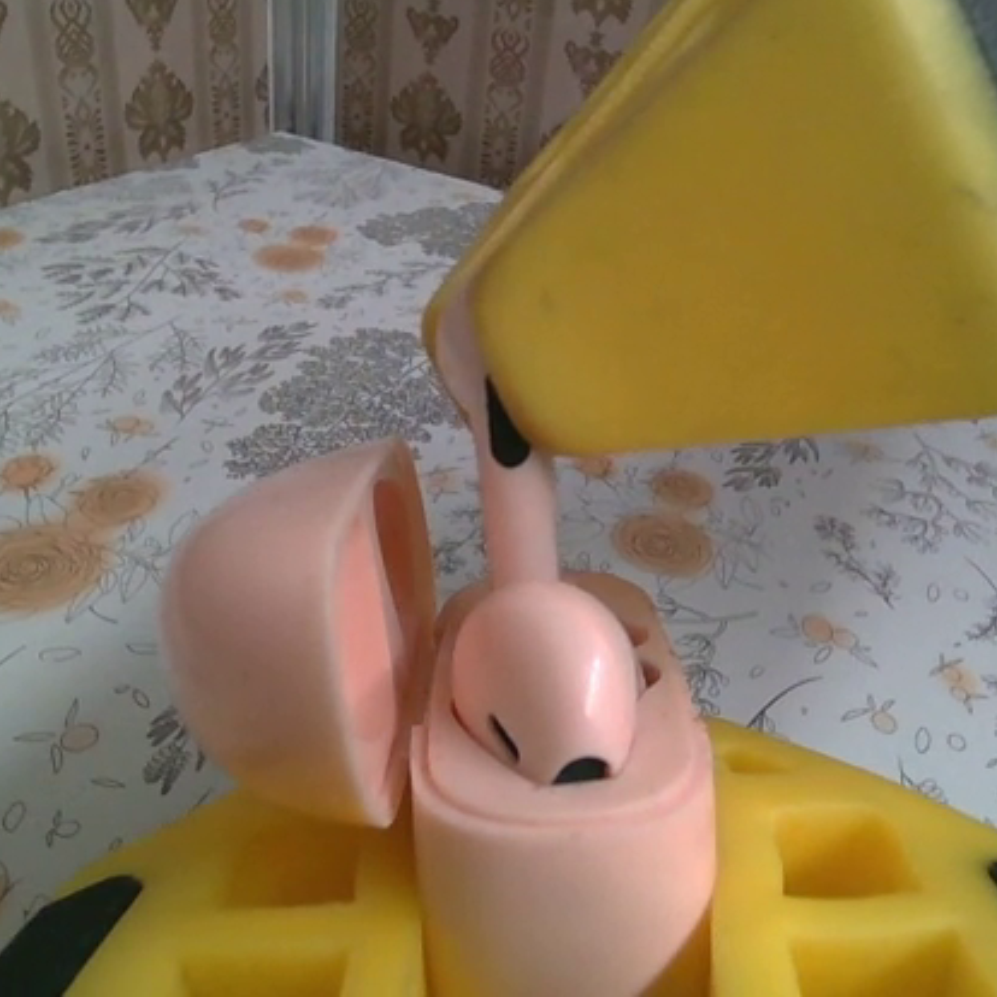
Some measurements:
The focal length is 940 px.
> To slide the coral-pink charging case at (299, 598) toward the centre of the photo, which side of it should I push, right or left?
Left
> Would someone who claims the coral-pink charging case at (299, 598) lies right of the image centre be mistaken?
Yes
